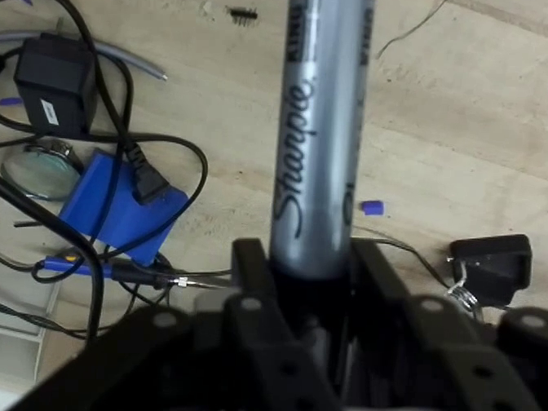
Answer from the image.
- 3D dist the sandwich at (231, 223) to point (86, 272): No sandwich in view
- Distance (the marker at (322, 127), point (258, 111)): 25.4 cm
- point (209, 177) distance from point (230, 63): 10.7 cm
